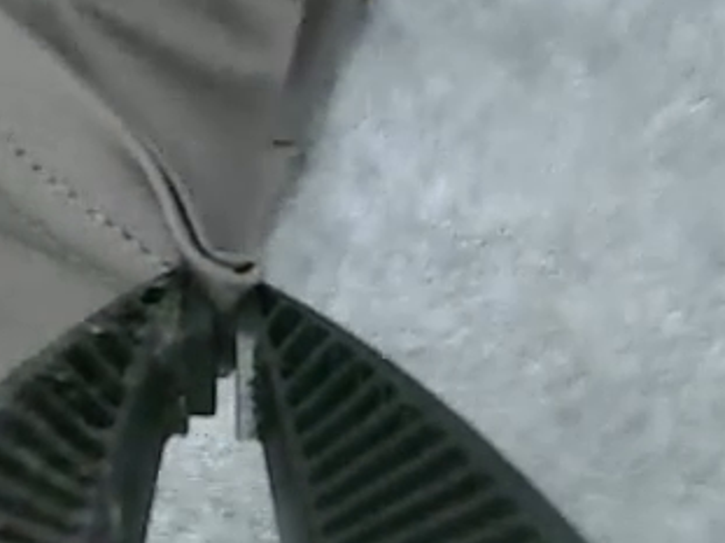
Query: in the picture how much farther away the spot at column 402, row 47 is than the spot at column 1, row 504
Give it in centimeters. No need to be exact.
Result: 13 centimeters farther.
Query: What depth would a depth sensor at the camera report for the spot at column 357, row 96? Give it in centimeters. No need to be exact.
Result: Around 22 centimeters.
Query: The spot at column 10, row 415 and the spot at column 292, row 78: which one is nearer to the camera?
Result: The spot at column 10, row 415 is closest.
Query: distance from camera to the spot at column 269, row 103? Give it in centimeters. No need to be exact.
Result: It's 21 centimeters away.
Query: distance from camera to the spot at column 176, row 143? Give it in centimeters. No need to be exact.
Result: I'd estimate 21 centimeters.
